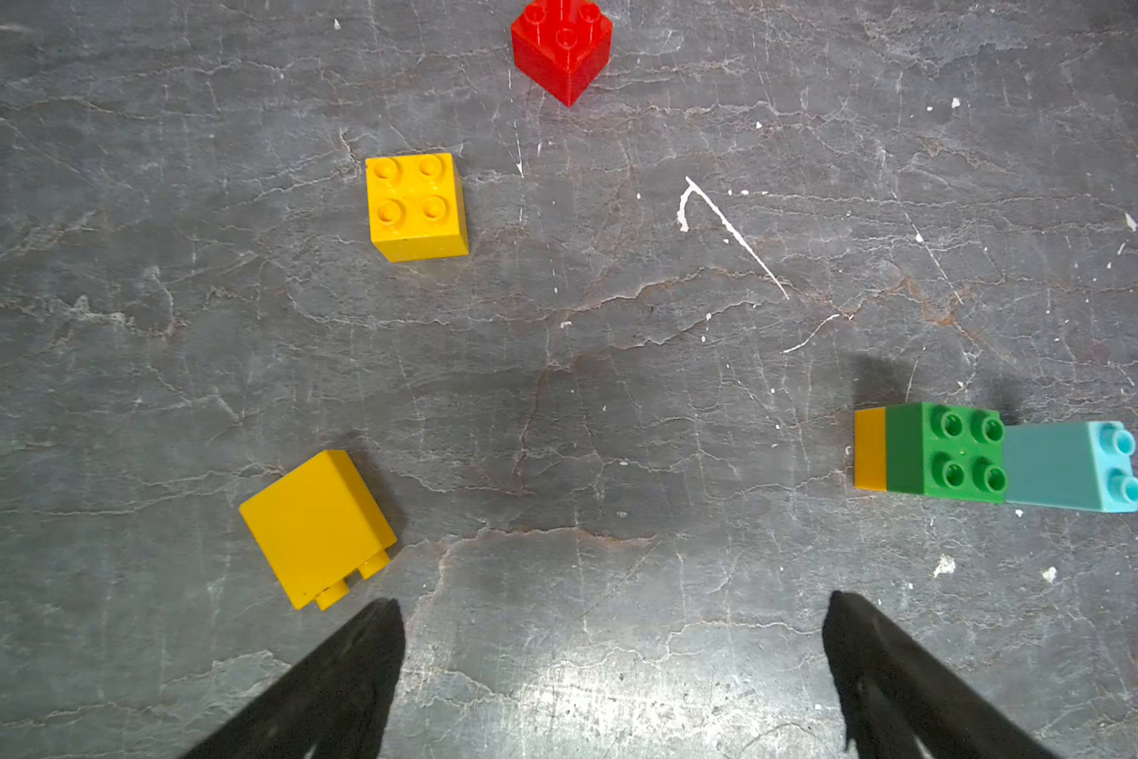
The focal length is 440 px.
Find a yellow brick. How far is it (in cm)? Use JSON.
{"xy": [319, 528], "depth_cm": 14.9}
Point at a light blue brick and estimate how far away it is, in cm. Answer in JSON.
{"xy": [1065, 462], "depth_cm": 17.4}
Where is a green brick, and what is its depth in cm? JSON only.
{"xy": [942, 440], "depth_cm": 15.9}
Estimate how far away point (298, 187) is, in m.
0.181
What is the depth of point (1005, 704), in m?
0.185
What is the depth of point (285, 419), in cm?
16.7
